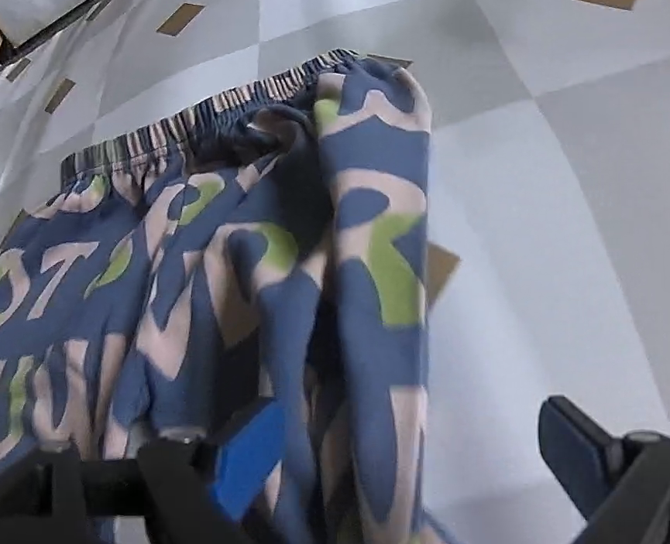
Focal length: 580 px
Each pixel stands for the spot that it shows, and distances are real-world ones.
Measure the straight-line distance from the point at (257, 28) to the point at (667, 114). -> 0.338 meters
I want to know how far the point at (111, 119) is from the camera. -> 0.470 meters
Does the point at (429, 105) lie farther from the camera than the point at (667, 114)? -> Yes
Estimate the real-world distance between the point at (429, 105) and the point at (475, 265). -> 0.129 meters
